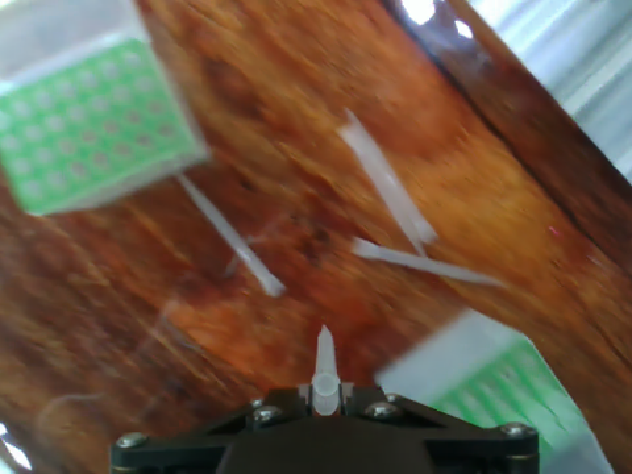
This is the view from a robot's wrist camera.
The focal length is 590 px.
Out of the spot at (x=608, y=177) and the spot at (x=67, y=145), the one further from the camera is the spot at (x=608, y=177).
The vector from the spot at (x=474, y=278) to the spot at (x=167, y=175) has a length of 31.1 cm.
The depth of the spot at (x=557, y=138) is 57.4 cm.
The z-distance from the camera to the spot at (x=204, y=402) is 57.8 cm.
